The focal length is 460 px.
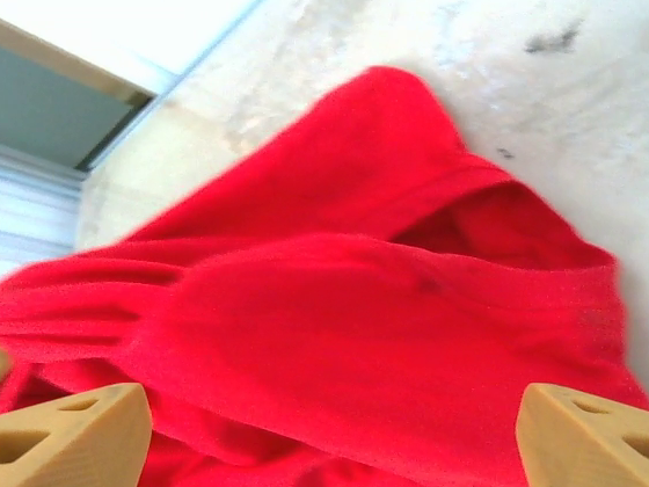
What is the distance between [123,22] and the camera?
673 millimetres

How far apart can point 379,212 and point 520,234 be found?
0.09 meters

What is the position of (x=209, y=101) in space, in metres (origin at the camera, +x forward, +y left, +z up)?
(0.578, 0.146, 0.180)

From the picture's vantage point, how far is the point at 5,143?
830 millimetres

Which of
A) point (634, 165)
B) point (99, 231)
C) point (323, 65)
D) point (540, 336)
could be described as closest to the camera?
point (540, 336)

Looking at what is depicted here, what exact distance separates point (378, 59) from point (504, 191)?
0.596ft

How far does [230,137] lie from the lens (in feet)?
1.71

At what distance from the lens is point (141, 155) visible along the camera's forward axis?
69.0 centimetres

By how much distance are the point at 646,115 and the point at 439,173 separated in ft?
0.36

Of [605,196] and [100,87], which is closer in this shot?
[605,196]

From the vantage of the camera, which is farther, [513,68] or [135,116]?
[135,116]

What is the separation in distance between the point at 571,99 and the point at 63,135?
0.85 metres

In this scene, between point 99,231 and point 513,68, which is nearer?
point 513,68

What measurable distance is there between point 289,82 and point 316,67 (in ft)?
0.13

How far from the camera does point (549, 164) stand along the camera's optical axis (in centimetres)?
26.2

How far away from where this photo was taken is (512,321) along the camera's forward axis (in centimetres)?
20.4

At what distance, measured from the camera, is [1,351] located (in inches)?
5.66

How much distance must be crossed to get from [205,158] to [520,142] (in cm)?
38.0

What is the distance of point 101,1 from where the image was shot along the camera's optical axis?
2.089 ft

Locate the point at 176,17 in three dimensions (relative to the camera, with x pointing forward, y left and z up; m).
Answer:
(0.670, 0.218, 0.333)

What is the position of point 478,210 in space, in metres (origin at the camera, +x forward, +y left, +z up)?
(0.267, -0.091, 0.019)

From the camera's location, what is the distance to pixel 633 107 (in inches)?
9.36

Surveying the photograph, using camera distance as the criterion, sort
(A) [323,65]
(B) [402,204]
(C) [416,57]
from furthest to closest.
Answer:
(A) [323,65] → (C) [416,57] → (B) [402,204]
